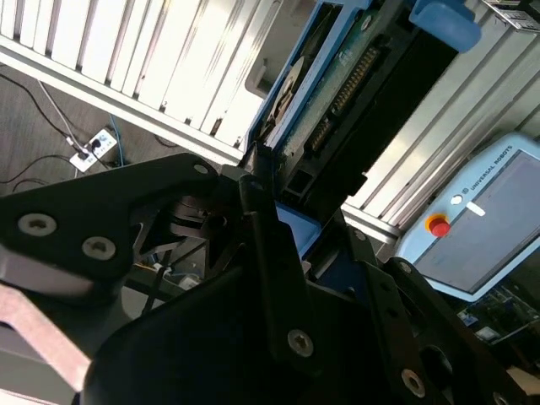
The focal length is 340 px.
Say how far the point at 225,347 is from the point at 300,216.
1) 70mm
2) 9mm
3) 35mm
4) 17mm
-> 1) 70mm
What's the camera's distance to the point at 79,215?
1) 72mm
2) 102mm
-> 1) 72mm
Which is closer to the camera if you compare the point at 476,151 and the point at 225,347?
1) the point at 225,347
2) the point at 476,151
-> 1) the point at 225,347
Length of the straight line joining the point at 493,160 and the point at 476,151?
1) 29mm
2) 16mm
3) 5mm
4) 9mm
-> 1) 29mm
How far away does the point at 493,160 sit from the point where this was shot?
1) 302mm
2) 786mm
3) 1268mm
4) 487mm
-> 4) 487mm
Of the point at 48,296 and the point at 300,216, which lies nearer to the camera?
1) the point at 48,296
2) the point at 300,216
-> 1) the point at 48,296
